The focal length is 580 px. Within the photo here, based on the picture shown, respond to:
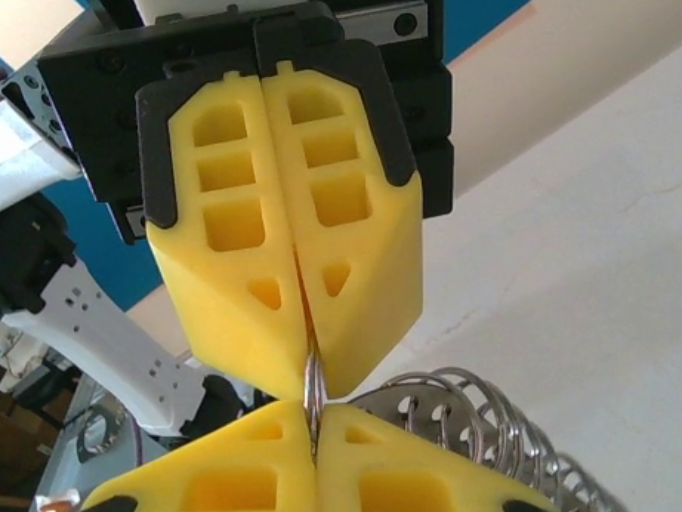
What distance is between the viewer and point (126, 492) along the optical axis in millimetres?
65

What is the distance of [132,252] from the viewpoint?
85.3cm

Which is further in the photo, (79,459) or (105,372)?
(79,459)

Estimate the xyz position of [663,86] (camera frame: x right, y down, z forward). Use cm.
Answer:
(35.5, -18.7, 64.4)

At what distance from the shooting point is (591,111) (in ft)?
2.283

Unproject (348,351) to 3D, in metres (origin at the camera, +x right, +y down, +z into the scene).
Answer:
(0.001, 0.016, 0.097)

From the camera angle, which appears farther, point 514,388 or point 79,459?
point 79,459

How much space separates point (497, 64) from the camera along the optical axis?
728 mm

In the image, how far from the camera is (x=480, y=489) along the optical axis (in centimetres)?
6.8

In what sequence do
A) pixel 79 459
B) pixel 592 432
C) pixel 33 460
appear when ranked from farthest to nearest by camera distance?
pixel 33 460, pixel 79 459, pixel 592 432

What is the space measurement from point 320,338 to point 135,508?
1.53 inches

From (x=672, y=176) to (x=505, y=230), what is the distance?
0.171m

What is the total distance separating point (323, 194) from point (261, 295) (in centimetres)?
2.2

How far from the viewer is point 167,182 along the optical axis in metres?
0.107

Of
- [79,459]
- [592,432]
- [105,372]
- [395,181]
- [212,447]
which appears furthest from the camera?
[79,459]

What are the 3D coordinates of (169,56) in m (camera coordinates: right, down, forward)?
(-0.040, -0.047, 0.132)

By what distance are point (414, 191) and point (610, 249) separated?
1.652ft

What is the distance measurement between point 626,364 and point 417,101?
0.392 metres

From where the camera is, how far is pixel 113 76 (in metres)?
0.132

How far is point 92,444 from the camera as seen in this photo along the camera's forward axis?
0.961 metres

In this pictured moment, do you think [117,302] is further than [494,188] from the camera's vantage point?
Yes

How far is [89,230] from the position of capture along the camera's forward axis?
2.715ft

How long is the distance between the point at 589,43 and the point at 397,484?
77.4 centimetres
